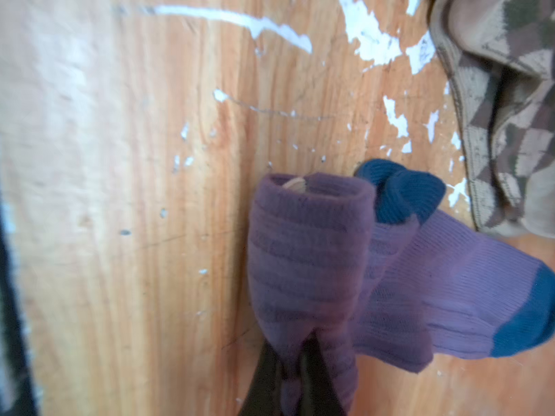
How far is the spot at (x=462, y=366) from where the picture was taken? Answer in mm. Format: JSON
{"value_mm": 193}
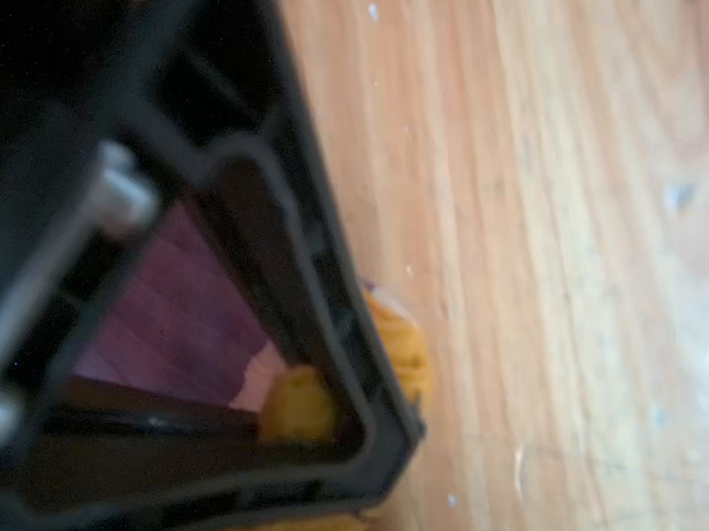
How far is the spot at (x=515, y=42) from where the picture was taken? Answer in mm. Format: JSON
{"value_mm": 119}
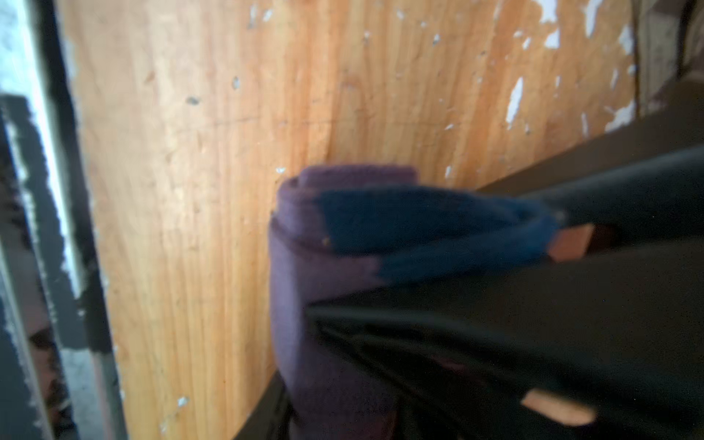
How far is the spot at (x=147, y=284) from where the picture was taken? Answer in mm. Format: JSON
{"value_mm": 80}
